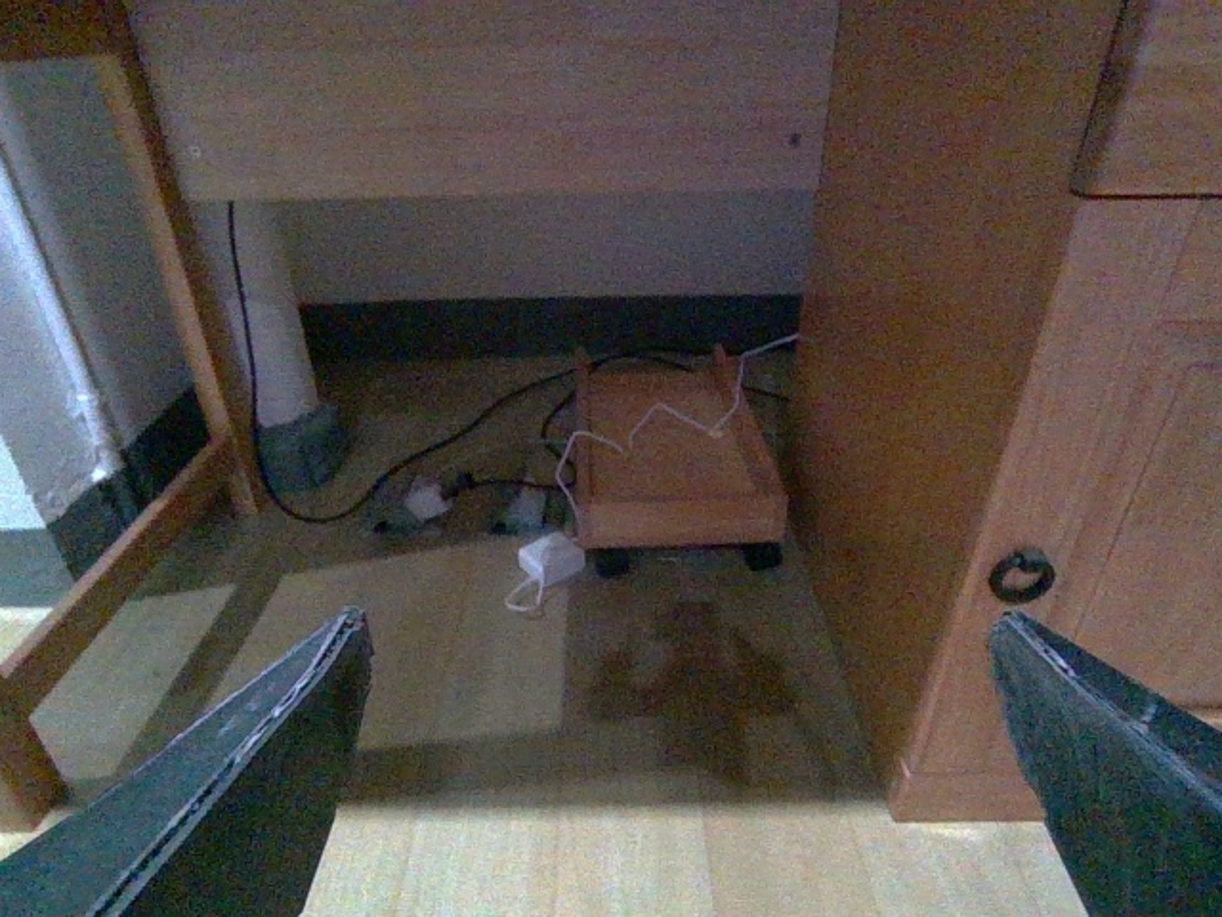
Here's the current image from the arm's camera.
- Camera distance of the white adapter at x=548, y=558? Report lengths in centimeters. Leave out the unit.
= 94.7
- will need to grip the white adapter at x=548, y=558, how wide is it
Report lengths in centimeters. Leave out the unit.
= 7.2
